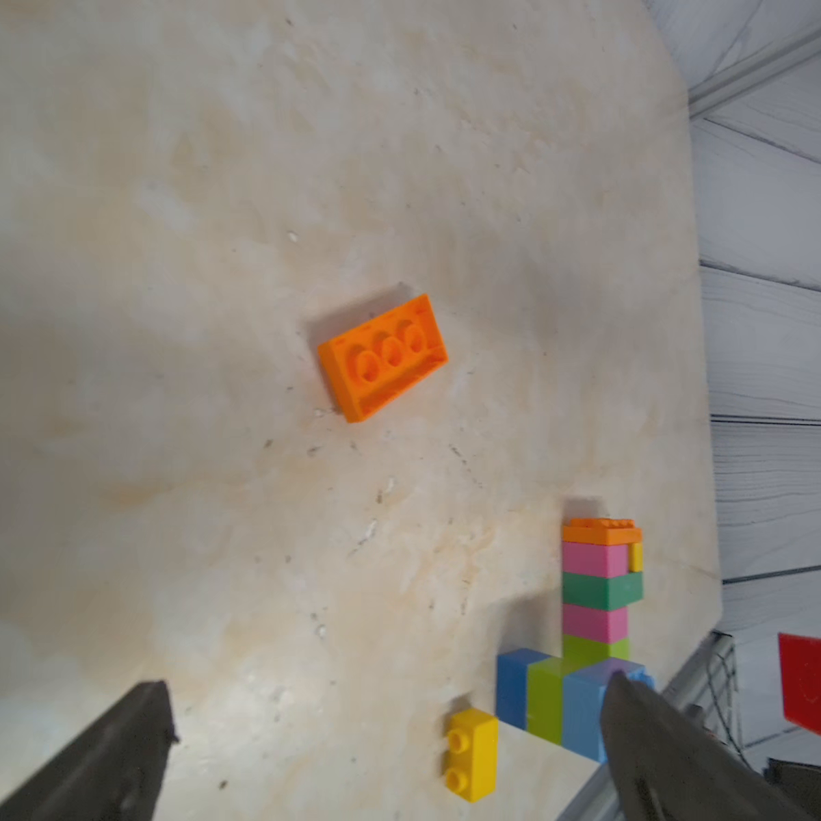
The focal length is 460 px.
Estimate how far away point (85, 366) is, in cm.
12.7
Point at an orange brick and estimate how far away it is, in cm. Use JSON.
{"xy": [391, 352], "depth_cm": 19.7}
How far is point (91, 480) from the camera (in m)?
0.126
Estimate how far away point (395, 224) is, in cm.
21.7
